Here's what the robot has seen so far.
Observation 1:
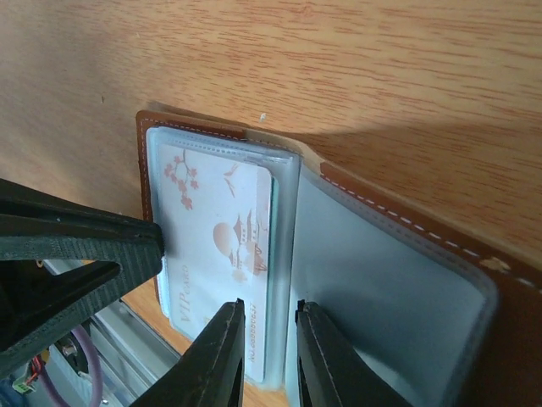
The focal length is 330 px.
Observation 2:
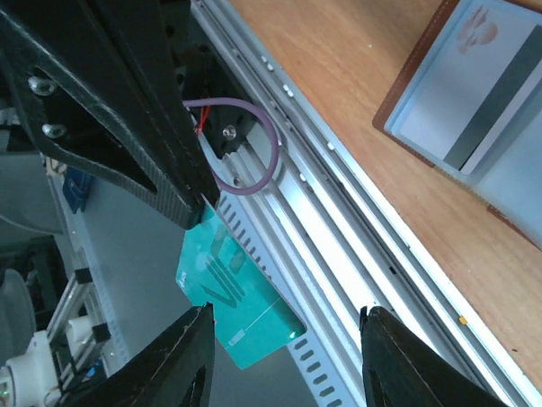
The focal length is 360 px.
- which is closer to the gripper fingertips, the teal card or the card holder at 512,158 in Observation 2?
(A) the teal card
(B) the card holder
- (A)
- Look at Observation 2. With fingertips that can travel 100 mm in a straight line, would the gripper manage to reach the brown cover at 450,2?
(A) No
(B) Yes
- (A)
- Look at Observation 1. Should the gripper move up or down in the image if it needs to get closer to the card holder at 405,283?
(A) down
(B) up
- (B)
